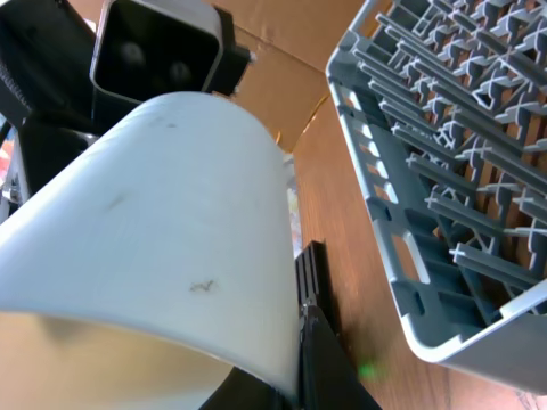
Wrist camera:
Input: How far back from the lens is pixel [241, 181], in millimetres?
Output: 100 mm
Input: From the camera's point of view, which is nearer: pixel [264, 60] or pixel [401, 333]?
Output: pixel [401, 333]
Input: camera distance: pixel [422, 65] less than pixel [54, 327]? (Y/N)
Output: N
Input: Pixel [165, 224] is it farther from camera than pixel [72, 55]? (Y/N)
Output: N
